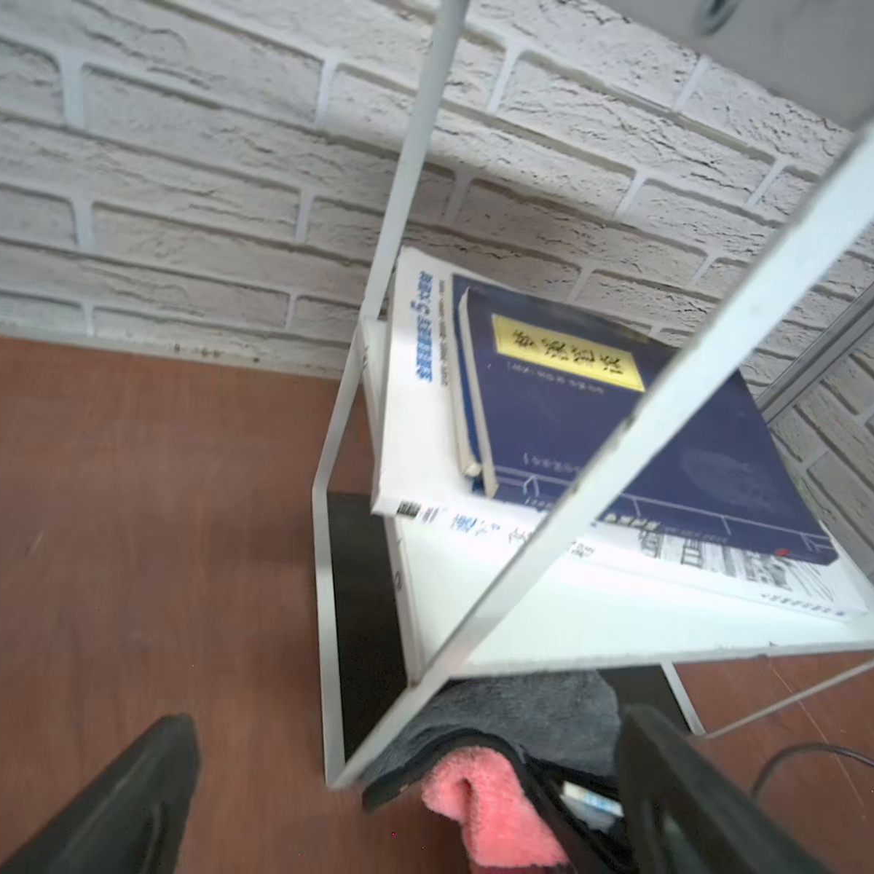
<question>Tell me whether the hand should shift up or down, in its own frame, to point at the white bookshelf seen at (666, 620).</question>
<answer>It's down in the gripper's frame.</answer>
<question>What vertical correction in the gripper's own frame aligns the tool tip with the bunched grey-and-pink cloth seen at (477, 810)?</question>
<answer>Go 0.165 meters down.</answer>
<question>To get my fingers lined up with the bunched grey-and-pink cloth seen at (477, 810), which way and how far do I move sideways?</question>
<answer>Around 0.032 meters to the right.</answer>
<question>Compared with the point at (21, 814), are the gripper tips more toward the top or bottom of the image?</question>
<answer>The gripper tips are nearer the top of the image than the point at (21, 814).</answer>
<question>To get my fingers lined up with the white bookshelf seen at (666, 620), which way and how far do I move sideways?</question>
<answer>Around 0.112 meters to the right.</answer>
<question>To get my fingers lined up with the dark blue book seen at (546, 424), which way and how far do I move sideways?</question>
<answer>Around 0.063 meters to the right.</answer>
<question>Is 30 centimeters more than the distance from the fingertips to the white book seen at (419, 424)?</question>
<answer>Yep</answer>
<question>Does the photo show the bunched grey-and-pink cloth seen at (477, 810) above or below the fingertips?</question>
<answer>In the photo, the bunched grey-and-pink cloth seen at (477, 810) is below the fingertips.</answer>
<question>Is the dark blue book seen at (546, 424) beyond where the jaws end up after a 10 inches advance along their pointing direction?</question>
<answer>Nope</answer>
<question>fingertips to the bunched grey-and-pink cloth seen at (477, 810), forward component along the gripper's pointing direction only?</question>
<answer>Roughly 0.074 meters.</answer>
